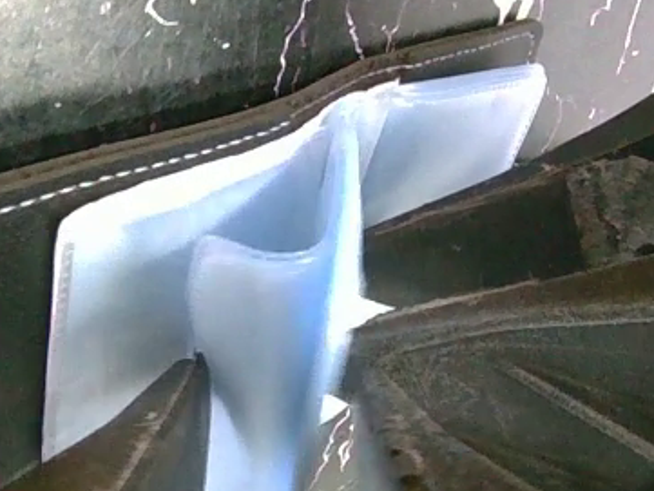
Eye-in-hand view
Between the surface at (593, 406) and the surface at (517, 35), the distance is four inches.
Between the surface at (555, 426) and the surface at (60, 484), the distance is four inches.
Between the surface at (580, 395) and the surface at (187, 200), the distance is three inches.
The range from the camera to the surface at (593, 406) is five inches.
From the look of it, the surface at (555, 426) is six inches from the camera.
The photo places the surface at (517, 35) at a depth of eight inches.
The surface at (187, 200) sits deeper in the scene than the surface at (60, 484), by two inches.
